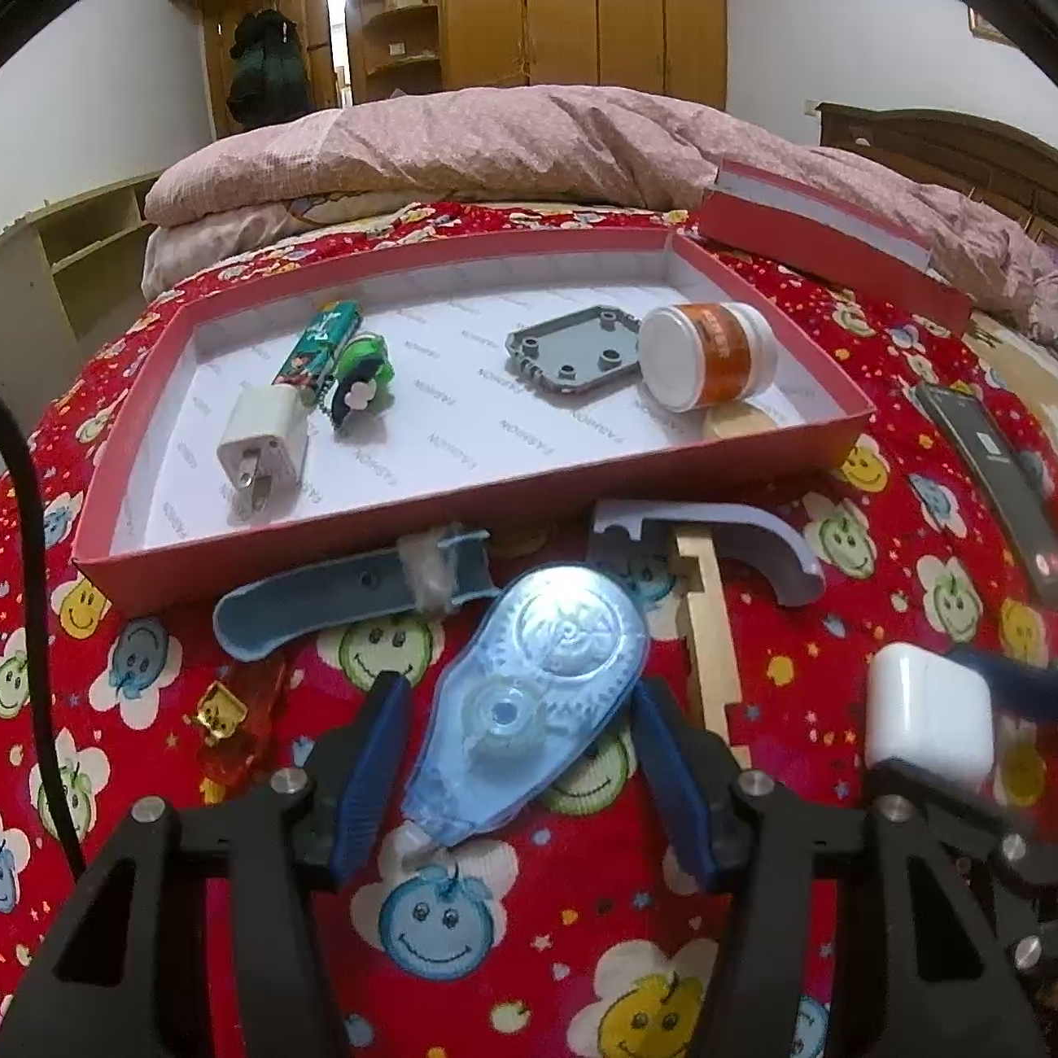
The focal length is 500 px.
If the white charger plug at (266,452) is going to bump into the wooden strip at (710,627) by moving sideways, it has to move which way in the picture, left or right?
Answer:
Right.
If a gripper meant to grasp the leftmost of the wooden strip at (710,627) or the blue correction-tape dispenser at (531,692) in the image slipped onto the other one, which did it end up grasping?
Answer:
The wooden strip.
Moving sideways, through which edge could the white charger plug at (266,452) leave the frame after the shorter trip: left or right?
Answer:
Left.
With y measured downward from the top of the image, whose center has the higher y number, the white charger plug at (266,452) or the wooden strip at (710,627)?
Answer:
The wooden strip.
